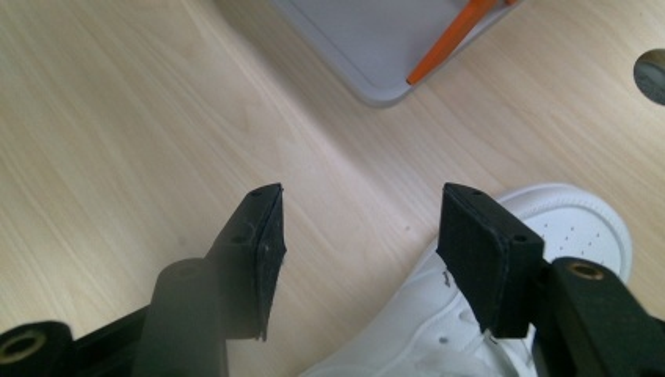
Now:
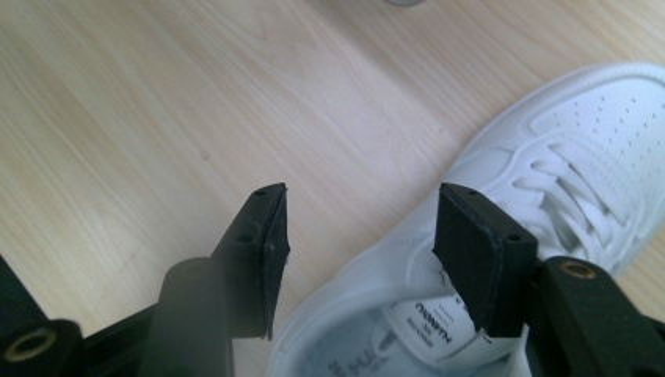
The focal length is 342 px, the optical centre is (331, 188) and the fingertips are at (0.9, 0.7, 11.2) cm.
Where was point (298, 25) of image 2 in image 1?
[279, 120]
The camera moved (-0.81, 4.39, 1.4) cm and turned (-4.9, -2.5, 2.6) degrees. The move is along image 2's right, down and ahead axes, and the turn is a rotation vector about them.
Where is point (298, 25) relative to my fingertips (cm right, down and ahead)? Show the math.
Match in image 1: (279, 120)
Lens distortion: small
Without the rotation = (279, 120) rotated by (4.9, 2.5, -2.6) degrees = (290, 92)
Disparity in y = 92 - 25 = 67 px
Pixels from centre = 92 - 188 = -96 px
Depth = (focal length · move down - pixels from centre · move ahead) / disparity = (342 · 4.39 - (-96) · 1.4) / 67 = (1501.38 - (-134.4)) / 67 = 1635.78 / 67 = 24.4 cm
Right of the camera = (x - centre x) · depth / focal length = (298 - 331) · 24.4 / 342 = -2.4 cm
Down from the camera = (y - centre y) · depth / focal length = (25 - 188) · 24.4 / 342 = -11.6 cm
From the fingertips = (right, down, depth) - fingertips = (-2.4, -11.6, 24.4) - (0.9, 0.7, 11.2) = (-3.3, -12.3, 13.2) cm
If I closed now, would that point be between the fingertips? no
